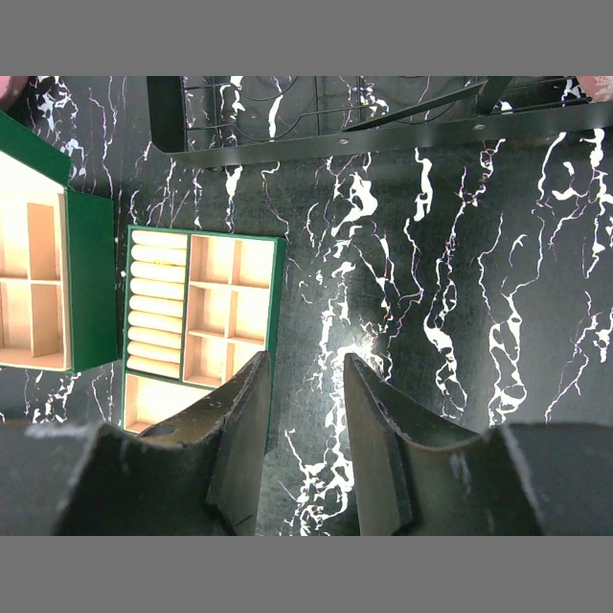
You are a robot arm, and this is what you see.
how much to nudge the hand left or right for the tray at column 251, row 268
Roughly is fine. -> 53 millimetres left
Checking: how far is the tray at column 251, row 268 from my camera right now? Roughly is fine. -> 356 millimetres
